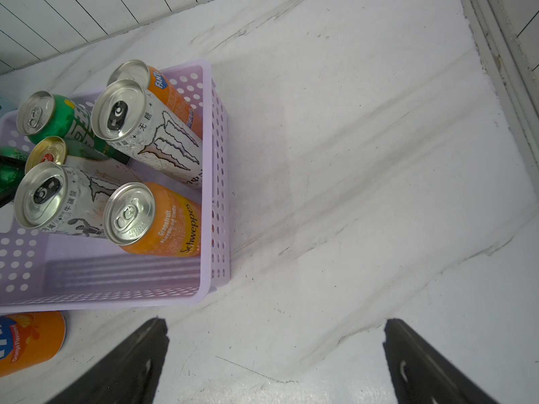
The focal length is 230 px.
the slim can at [134, 121] distance from fingertips ... 185 mm
the orange can at [152, 219] ahead of fingertips along the gripper's axis ... 106 mm
finger-to-lilac basket at [26, 270] gap ... 437 mm
the orange can at [152, 219] lateral side relative to the gripper ... Left
